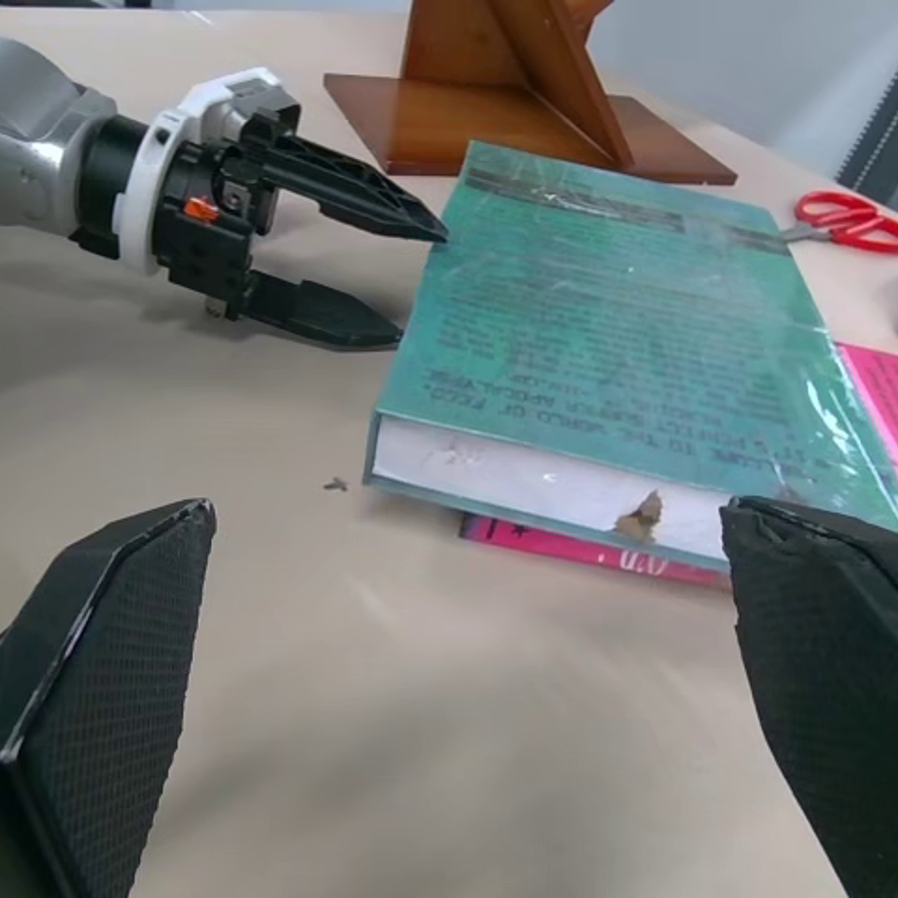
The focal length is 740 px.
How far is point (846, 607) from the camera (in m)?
0.071
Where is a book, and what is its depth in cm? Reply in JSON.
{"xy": [618, 365], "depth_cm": 25.6}
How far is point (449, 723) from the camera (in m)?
0.201
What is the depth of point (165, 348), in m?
0.306
